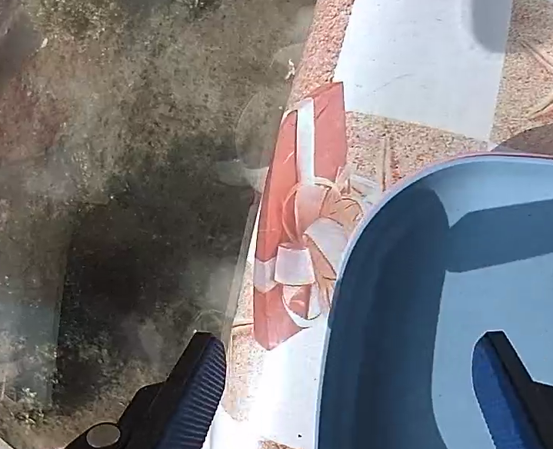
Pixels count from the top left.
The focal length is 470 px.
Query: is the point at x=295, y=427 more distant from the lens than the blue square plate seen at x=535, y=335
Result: Yes
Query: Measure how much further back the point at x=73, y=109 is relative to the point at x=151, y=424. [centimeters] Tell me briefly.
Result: 78.1 cm farther.
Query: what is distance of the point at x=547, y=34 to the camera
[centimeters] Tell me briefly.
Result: 13.6 cm or so.
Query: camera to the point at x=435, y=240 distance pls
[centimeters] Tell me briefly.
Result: 13.6 cm.
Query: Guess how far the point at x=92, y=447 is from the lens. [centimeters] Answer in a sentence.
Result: The depth is 7.5 cm.
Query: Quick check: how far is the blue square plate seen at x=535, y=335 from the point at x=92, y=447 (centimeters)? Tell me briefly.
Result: About 12.8 cm apart.
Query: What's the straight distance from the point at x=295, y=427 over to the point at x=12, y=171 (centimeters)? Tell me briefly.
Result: Straight line: 97.7 cm.
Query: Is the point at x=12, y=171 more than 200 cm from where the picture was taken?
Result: No
